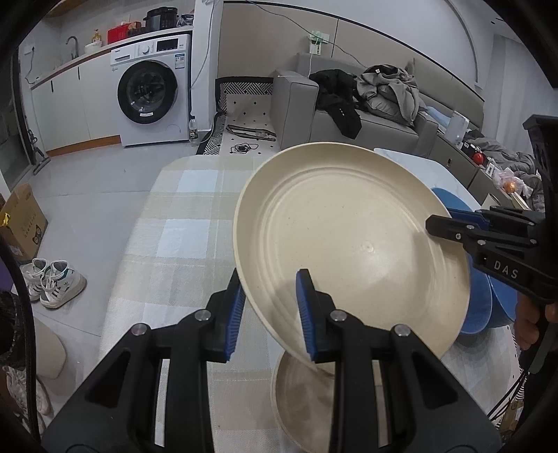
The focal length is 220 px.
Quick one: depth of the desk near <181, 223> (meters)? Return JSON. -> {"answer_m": 0.41}
